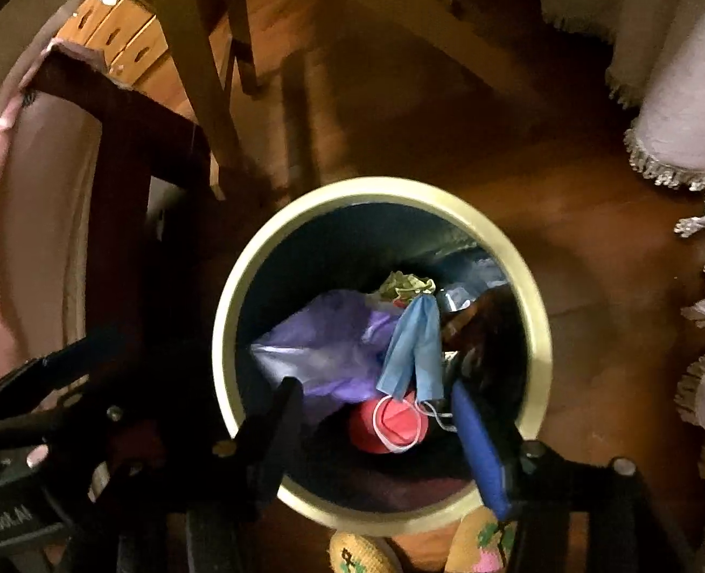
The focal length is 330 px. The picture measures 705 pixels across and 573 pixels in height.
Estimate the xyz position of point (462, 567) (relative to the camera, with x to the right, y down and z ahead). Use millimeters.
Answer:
(136, 369, 297)

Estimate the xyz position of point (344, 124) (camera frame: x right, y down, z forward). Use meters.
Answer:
(-0.018, -0.275, 0.514)

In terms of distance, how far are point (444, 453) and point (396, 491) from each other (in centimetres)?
6.6

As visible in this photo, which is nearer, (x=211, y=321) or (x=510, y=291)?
(x=510, y=291)

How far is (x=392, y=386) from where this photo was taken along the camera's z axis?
249mm

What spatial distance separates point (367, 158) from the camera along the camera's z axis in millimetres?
485

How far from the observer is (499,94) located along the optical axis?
399mm

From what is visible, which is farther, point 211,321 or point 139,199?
point 211,321

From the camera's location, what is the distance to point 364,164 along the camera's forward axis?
1.592ft

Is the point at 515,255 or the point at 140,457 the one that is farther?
the point at 140,457

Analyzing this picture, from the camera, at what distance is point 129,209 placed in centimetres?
46.7

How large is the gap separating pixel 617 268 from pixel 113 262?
709 mm

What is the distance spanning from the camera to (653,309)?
281 millimetres

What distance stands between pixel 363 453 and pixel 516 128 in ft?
1.481

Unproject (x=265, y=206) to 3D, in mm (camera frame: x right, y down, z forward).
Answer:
(-156, -141, 561)

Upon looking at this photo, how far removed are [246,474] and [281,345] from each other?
197 mm

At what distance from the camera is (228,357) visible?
24.3 cm

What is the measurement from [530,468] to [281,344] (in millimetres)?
225

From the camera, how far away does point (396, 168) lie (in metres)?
0.460

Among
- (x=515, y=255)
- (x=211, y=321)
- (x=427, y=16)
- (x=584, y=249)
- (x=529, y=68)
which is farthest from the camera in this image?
(x=211, y=321)

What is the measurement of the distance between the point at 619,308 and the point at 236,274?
41.9 cm

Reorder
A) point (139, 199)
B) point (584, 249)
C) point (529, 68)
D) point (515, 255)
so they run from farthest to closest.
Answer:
point (139, 199) → point (529, 68) → point (584, 249) → point (515, 255)

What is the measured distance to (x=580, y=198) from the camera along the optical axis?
33.8 centimetres
